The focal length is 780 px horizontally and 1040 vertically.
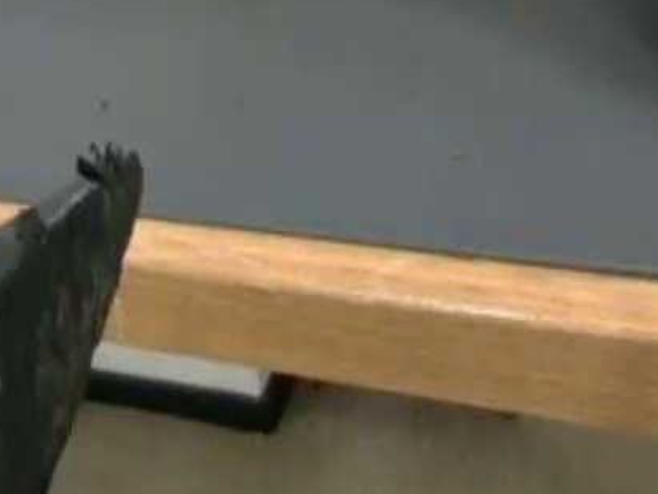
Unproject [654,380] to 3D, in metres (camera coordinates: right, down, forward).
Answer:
(0.089, 0.027, 0.206)

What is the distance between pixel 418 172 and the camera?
25.0cm

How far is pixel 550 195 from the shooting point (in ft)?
0.768

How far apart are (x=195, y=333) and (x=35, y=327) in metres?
0.152

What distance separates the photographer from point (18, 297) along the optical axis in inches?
3.83

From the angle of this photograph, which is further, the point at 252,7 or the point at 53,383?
the point at 252,7

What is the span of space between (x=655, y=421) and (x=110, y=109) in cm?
20.7

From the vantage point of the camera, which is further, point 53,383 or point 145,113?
point 145,113

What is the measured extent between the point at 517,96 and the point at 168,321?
133mm

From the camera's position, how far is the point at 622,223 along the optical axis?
0.726 ft

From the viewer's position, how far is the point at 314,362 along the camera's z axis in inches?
9.55

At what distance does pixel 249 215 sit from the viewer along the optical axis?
245 millimetres

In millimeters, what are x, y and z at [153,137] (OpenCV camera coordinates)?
(-61, -30, 282)

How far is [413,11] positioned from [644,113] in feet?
0.361

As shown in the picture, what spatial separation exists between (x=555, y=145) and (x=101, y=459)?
1.219 metres

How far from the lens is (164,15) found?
351 mm

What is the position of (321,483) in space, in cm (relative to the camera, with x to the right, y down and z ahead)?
(-0.8, 28.0, 125.7)

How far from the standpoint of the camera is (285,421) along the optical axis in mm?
1351

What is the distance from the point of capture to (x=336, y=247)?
0.769 feet

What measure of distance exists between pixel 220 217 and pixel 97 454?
46.81 inches
